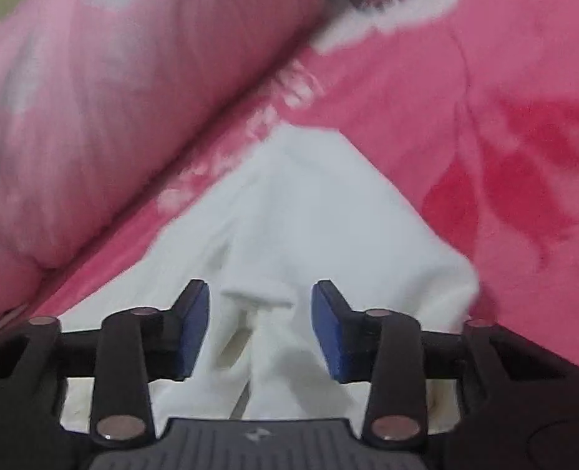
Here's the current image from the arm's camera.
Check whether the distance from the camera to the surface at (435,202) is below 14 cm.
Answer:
No
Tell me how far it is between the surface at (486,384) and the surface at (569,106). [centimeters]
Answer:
My estimate is 21.4 cm.
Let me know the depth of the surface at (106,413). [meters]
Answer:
0.062 m from the camera.
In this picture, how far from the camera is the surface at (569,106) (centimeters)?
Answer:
The camera is 21.8 cm from the surface at (569,106).
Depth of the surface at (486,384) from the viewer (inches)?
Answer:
I'd say 2.8 in.
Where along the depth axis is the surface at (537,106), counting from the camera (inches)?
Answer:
9.2 in or so.
